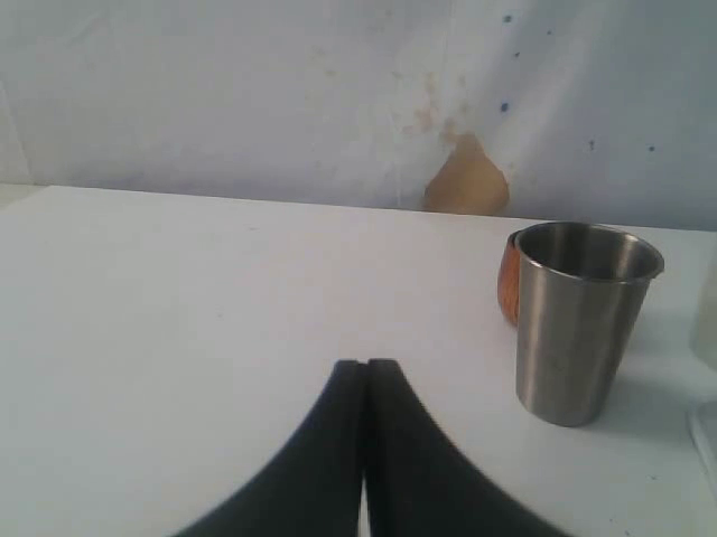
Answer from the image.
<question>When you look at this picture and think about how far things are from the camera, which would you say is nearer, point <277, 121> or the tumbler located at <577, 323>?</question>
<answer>The tumbler located at <577, 323>.</answer>
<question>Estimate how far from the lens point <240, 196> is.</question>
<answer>About 77.2 centimetres.</answer>
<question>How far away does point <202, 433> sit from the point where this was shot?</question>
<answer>About 35.7 centimetres.</answer>
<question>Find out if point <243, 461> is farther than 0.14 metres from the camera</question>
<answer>Yes.</answer>
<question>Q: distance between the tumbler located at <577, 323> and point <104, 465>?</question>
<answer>About 29.2 centimetres.</answer>
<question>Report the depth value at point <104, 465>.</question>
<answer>About 33.2 centimetres.</answer>
